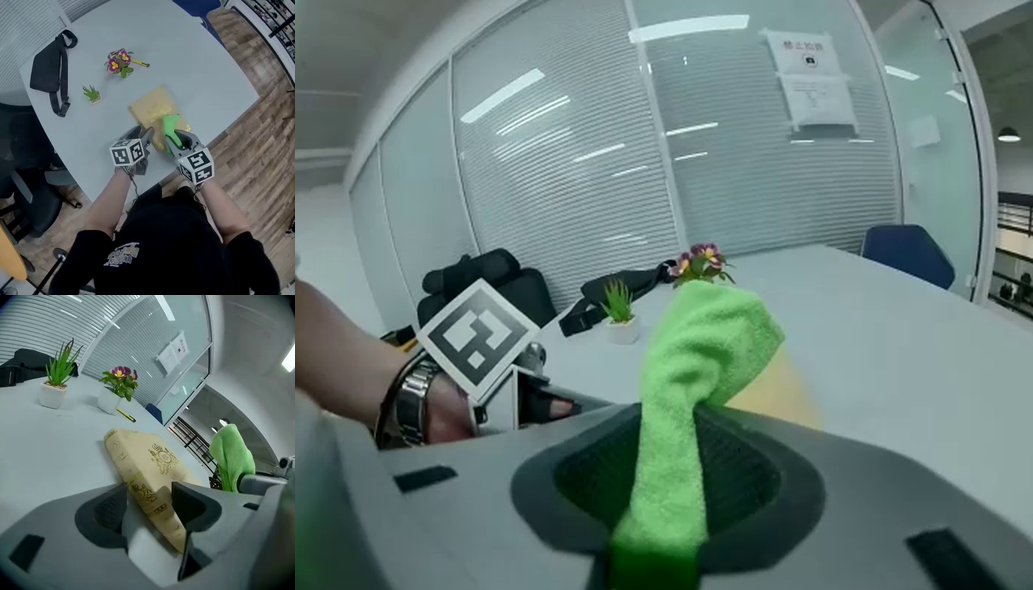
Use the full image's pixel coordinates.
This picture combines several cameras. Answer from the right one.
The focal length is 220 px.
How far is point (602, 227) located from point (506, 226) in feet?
1.748

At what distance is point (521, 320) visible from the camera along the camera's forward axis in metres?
0.142

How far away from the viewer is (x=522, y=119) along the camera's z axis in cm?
79.3

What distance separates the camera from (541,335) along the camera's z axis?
566 millimetres

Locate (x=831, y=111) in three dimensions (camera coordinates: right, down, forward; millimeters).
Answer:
(687, -761, 634)

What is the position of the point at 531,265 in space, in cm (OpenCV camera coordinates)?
(-66.5, -15.0, 103.9)

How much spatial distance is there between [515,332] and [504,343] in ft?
0.036

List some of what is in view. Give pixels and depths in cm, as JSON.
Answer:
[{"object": "cloth", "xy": [695, 365], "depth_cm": 10.5}]

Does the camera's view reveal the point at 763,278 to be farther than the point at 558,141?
No

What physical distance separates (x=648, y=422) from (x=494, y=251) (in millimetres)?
1168

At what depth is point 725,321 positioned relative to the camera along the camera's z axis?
11.5 centimetres

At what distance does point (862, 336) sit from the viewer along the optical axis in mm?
264

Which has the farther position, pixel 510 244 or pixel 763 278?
pixel 510 244

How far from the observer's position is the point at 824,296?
1.342 feet

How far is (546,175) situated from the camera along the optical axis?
34.62 inches

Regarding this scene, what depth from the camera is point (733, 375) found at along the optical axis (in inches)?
4.42

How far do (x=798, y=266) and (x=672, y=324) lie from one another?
2.175 ft

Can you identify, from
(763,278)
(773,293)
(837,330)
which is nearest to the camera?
(837,330)
